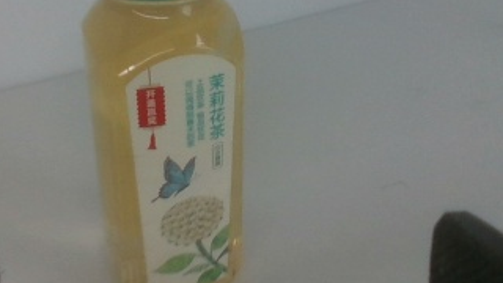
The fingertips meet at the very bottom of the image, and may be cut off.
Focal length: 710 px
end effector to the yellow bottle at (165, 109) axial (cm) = 15.5
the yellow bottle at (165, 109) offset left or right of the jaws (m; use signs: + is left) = +0.015
